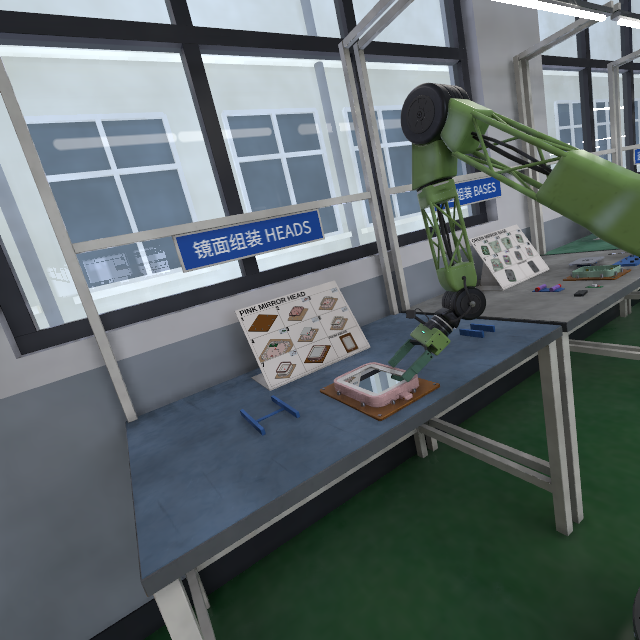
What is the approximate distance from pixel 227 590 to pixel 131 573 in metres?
0.38

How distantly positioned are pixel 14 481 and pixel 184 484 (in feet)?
2.37

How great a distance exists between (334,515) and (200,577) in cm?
60.3

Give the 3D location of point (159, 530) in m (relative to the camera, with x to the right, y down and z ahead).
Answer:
(-0.288, 0.378, 0.634)

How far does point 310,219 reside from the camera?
146.7cm

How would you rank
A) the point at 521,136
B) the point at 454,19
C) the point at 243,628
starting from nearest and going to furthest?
the point at 521,136, the point at 243,628, the point at 454,19

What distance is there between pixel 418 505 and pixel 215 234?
1.44 m

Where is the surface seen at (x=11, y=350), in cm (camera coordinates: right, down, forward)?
(-91.1, 9.0, 104.3)

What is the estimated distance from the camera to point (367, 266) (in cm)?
168.4

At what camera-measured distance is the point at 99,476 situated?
3.876ft

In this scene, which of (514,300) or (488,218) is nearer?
(514,300)

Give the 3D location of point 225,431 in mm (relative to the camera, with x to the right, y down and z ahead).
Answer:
(-254, 299, 948)

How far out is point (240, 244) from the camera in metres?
1.33

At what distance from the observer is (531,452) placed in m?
1.74

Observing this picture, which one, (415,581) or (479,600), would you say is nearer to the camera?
(479,600)

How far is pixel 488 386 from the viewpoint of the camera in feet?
7.29

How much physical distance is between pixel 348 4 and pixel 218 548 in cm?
210.9

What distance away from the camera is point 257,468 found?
2.457 ft

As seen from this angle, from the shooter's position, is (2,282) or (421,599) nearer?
(2,282)

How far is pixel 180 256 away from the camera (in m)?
1.22

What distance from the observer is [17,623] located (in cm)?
109.7

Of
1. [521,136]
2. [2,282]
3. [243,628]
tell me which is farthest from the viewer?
[243,628]

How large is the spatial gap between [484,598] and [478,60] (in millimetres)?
2529
